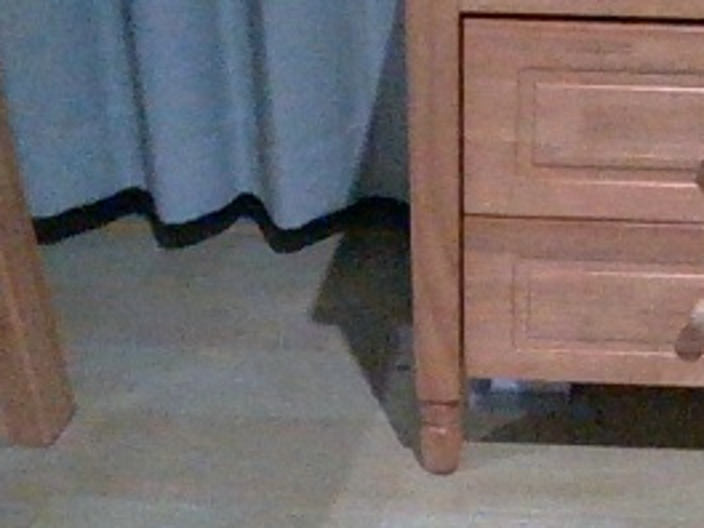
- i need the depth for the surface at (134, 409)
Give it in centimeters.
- 100.4 centimeters from the camera.
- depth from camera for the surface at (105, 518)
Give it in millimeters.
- It's about 869 millimeters away.
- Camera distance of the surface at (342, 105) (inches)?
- 47.5 inches.
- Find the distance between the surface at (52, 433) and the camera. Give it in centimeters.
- It's about 95.3 centimeters away.
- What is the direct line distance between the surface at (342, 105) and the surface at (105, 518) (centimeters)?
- I'd say 53.8 centimeters.
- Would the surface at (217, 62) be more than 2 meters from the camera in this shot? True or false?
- False
